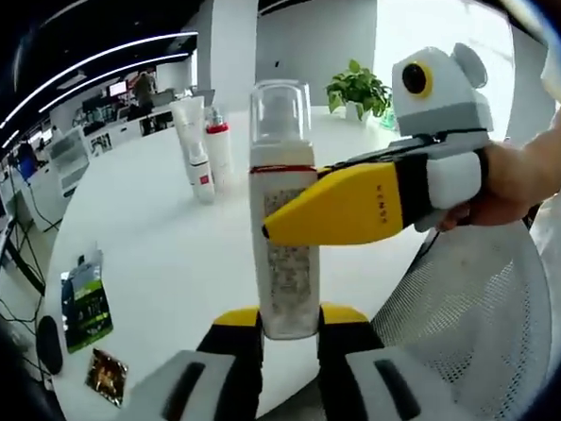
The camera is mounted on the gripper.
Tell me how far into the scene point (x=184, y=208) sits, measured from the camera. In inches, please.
13.2 inches
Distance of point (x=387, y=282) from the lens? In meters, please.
0.220 meters
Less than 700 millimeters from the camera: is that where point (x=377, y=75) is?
no
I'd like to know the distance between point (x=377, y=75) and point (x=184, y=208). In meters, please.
2.542 meters
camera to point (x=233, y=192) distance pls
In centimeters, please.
37.9 centimeters
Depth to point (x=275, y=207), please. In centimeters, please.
7.5 centimeters
